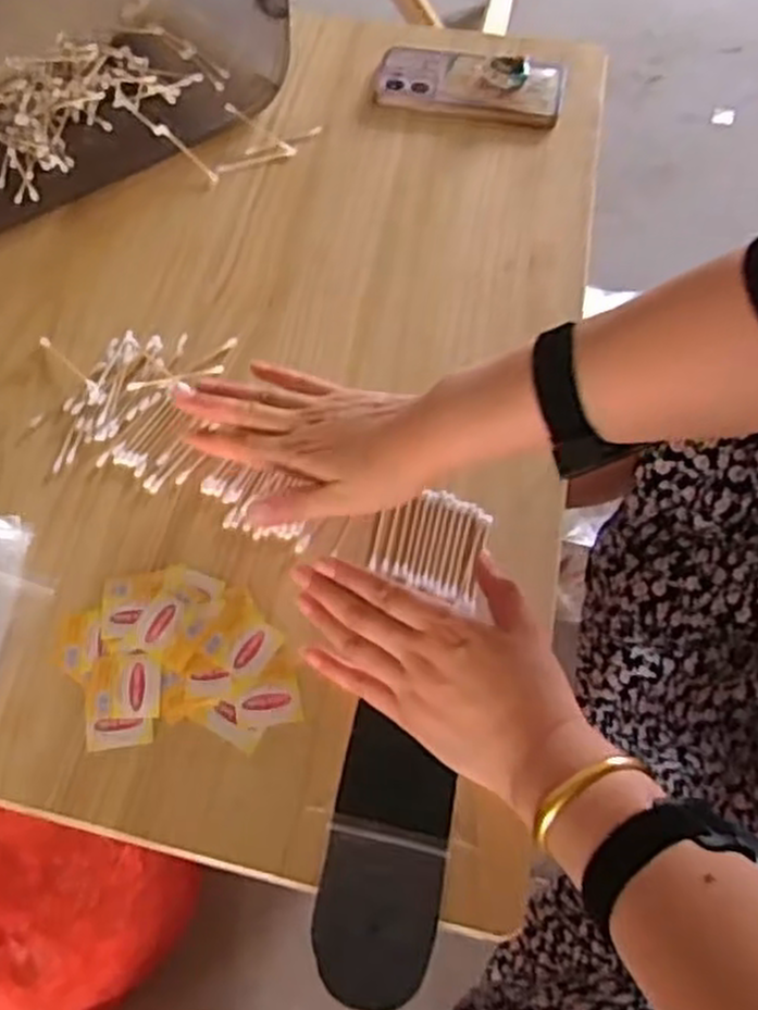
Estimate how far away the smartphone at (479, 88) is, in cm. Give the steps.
Edges: (375, 71), (562, 97)
Physical size across the line of sight ≈ 16.8 cm
Size in pixels = √((562 - 375)² + (97 - 71)²) = 189 px
Focal length ≈ 880 px
Depth = focal length × physical size / size in pixels = 880 × 16.8 / 189 = 78.2 cm
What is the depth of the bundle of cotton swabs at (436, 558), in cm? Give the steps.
Edges: (375, 520), (477, 562)
Physical size across the line of sight ≈ 7.0 cm
Size in pixels = √((477 - 375)² + (562 - 520)²) = 110 px
Depth = focal length × physical size / size in pixels = 880 × 7.0 / 110 = 56.0 cm
